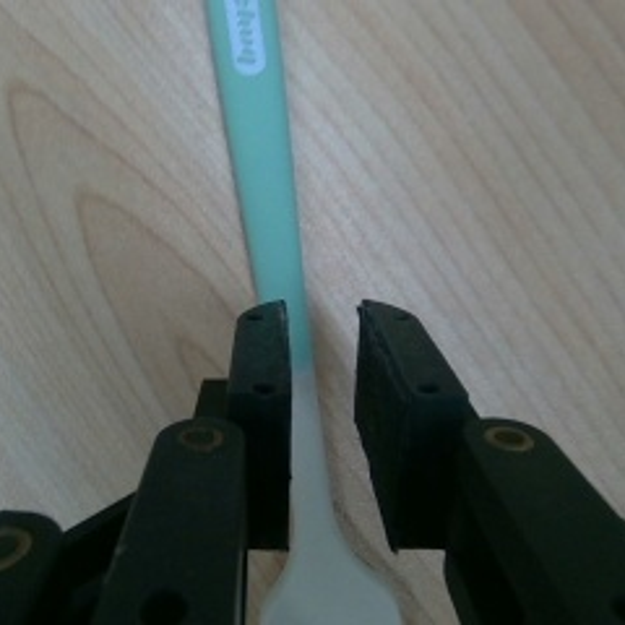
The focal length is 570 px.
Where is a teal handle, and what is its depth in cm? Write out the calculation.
Position in the image: (282, 253)
Opposite edges: (239, 185), (293, 177)
Size in pixels = √((293 − 239)² + (185 − 177)²) = 55 px
Physical size ≈ 1.2 cm
Depth = focal length × physical size / size in pixels = 570 × 1.2 / 55 = 12.4 cm
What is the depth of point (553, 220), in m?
0.133
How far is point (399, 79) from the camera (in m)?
0.131
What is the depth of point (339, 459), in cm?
11.8
